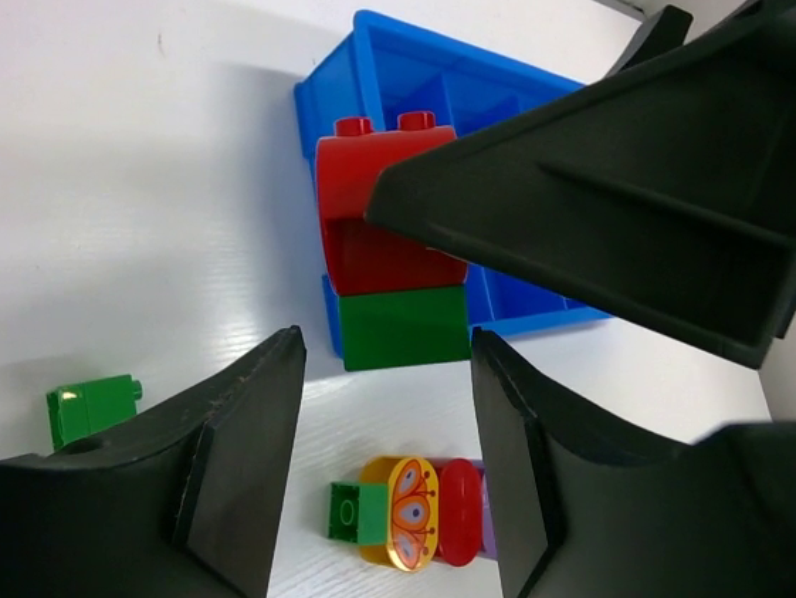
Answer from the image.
- How far is the green lego brick seen at (419, 325) laterally from where the fingertips are, in cm? Roughly is fine.
- right by 1 centimeter
- tool tip to the red lego seen at (371, 259), distance please
(Unit: cm) Roughly is fine.
- 3 centimeters
- Estimate how much forward motion is left before the fingertips draw level with the blue tray seen at (396, 67). (Unit: cm) Roughly is fine.
- 26 centimeters
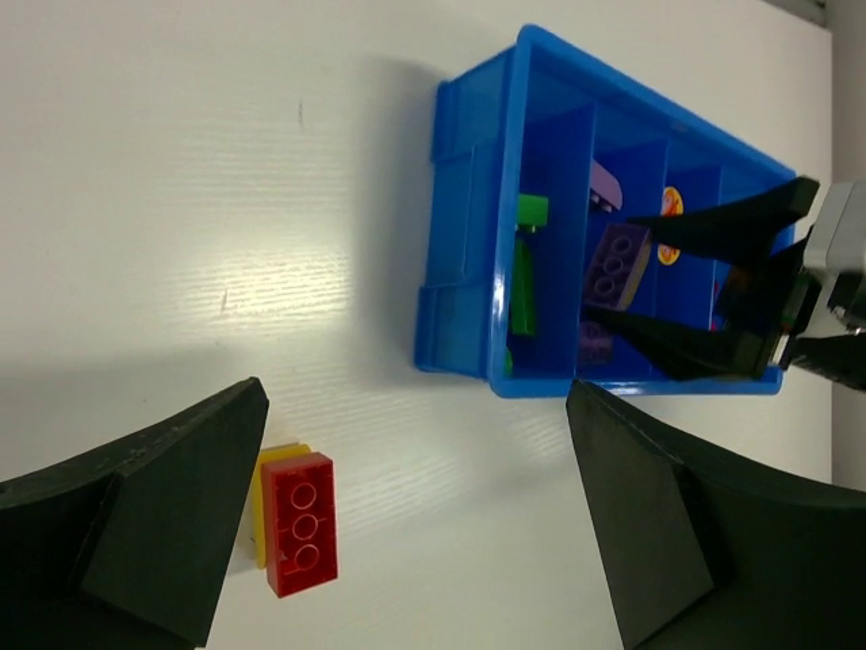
- How far is the blue plastic tray seen at (551, 109) laterally from where the fingertips are, in cm? Roughly is fine.
- right by 8 centimeters
- tool tip to the yellow lego seen at (290, 450), distance please
(Unit: cm) Roughly is fine.
- 17 centimeters
- Estimate how much forward motion is left before the fingertips draw level with the green lego seen at (533, 206). (Unit: cm) Roughly is fine.
- 21 centimeters
